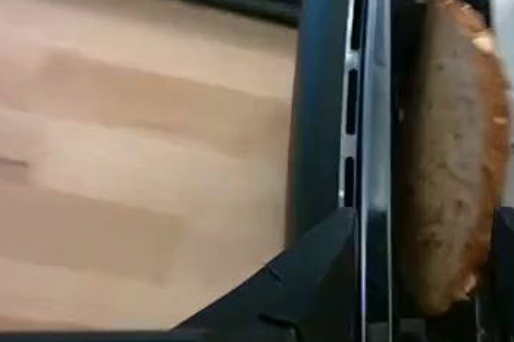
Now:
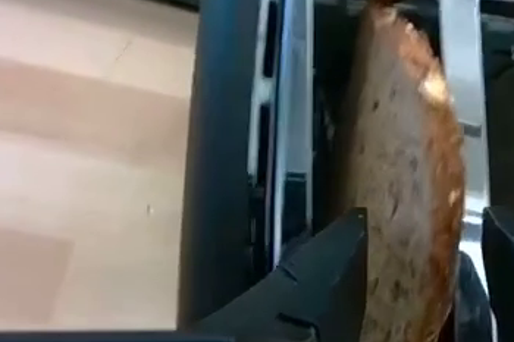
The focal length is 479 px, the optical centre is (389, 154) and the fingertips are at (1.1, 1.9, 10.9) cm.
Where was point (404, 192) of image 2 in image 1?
[462, 128]
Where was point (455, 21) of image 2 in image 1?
[504, 4]
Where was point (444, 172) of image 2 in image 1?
[493, 111]
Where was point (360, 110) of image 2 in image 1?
[427, 75]
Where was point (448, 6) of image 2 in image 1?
out of view
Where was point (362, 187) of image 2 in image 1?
[429, 136]
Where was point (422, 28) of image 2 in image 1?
[478, 9]
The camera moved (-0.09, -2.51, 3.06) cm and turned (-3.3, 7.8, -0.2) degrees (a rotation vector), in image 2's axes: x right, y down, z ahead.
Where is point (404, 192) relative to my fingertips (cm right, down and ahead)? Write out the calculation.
In image 1: (462, 128)
Lens distortion: small
With the camera's turn undone = (462, 128) rotated by (3.3, -7.8, 0.2) degrees = (397, 101)
Parallax in y = 101 - 192 = -91 px
Pixels from centre = 101 - 154 = -53 px
Depth = (focal length * move down - pixels from centre * move ahead) / parallax = (479 * (-2.51) - (-53) * 3.06) / (-91) = (-1202.29 - (-162.18)) / (-91) = -1040.11 / (-91) = 11.4 cm
Right of the camera = (x - centre x) * depth / focal length = (404 - 389) * 11.4 / 479 = 0.4 cm
Down from the camera = (y - centre y) * depth / focal length = (192 - 154) * 11.4 / 479 = 0.9 cm
From the fingertips = (right, down, depth) - fingertips = (0.4, 0.9, 11.4) - (1.1, 1.9, 10.9) = (-0.7, -1.0, 0.5) cm
If I closed now, would that point be between the fingertips? maybe
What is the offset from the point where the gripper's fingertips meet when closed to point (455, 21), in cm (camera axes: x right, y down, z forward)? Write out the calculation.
In image 1: (504, 4)
Lens distortion: small
With the camera's turn undone = (504, 4) rotated by (3.3, -7.8, 0.2) degrees = (439, -23)
Parallax in y = -23 - 21 = -44 px
Pixels from centre = -23 - 154 = -177 px
Depth = (focal length * move down - pixels from centre * move ahead) / parallax = (479 * (-2.51) - (-177) * 3.06) / (-44) = (-1202.29 - (-541.62)) / (-44) = -660.67 / (-44) = 15.0 cm
Right of the camera = (x - centre x) * depth / focal length = (455 - 389) * 15.0 / 479 = 2.1 cm
Down from the camera = (y - centre y) * depth / focal length = (21 - 154) * 15.0 / 479 = -4.2 cm
From the fingertips = (right, down, depth) - fingertips = (2.1, -4.2, 15.0) - (1.1, 1.9, 10.9) = (1.0, -6.1, 4.1) cm
If I closed now, would that point be between the fingertips? no
